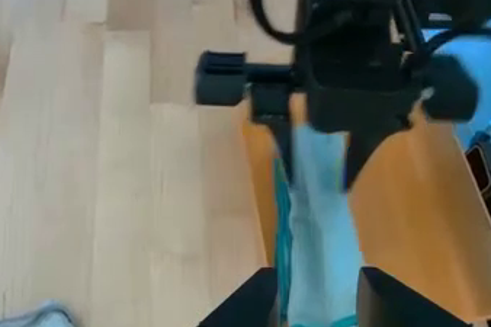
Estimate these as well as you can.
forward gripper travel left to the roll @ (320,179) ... 30 centimetres
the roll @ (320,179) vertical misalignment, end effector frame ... Down 5 centimetres
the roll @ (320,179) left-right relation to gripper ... Right
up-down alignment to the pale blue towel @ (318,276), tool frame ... Down 12 centimetres
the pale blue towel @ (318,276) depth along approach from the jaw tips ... 24 centimetres
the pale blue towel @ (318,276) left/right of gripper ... Right
